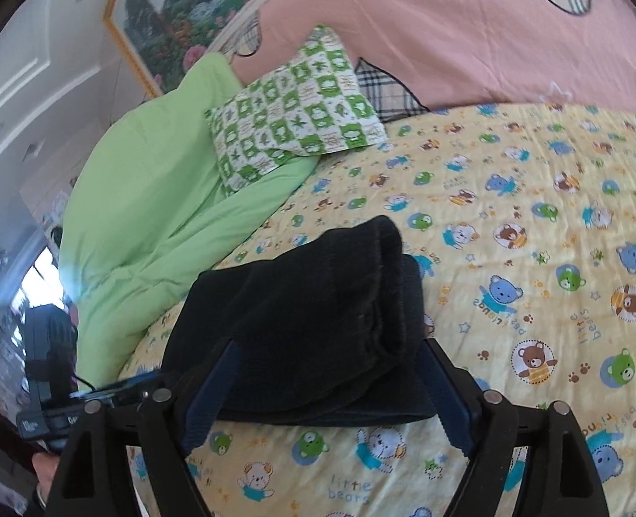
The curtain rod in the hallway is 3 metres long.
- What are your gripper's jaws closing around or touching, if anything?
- They're at the folded black cloth.
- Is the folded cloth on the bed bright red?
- No, it's black.
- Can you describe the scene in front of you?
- A folded black cloth lies on a bed with a pale yellow sheet covered in cartoon animals. Behind it are a green and white checked pillow, a light green bundle of fabric and some pink fabric. A framed picture hangs on the wall, and black gripper jaws reach in from the bottom.
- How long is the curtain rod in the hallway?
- 3 metres.
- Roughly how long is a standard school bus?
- Around 11 to 12 metres.
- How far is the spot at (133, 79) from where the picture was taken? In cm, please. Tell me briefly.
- 113.7 cm.
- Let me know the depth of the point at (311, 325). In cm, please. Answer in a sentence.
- It's roughly 14.5 cm from the lens.
